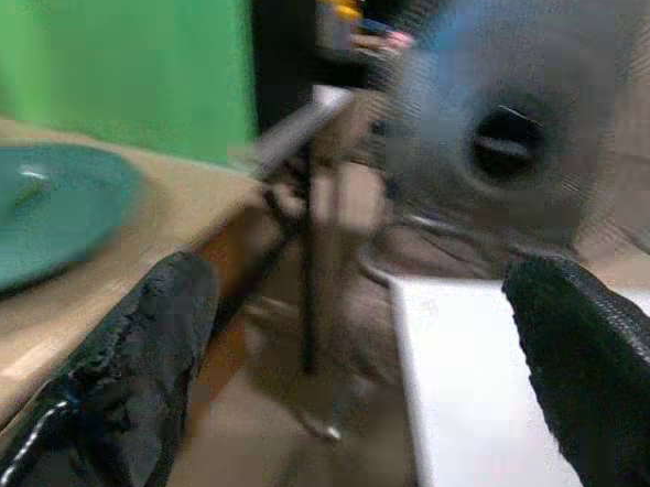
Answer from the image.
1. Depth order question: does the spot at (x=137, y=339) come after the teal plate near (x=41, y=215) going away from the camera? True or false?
false
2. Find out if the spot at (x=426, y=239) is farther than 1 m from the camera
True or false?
false
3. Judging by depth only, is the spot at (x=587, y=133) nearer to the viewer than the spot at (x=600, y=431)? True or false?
false
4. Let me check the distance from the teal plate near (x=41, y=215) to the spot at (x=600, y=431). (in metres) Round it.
approx. 0.44 m
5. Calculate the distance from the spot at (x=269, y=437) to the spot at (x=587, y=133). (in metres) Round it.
approx. 0.79 m
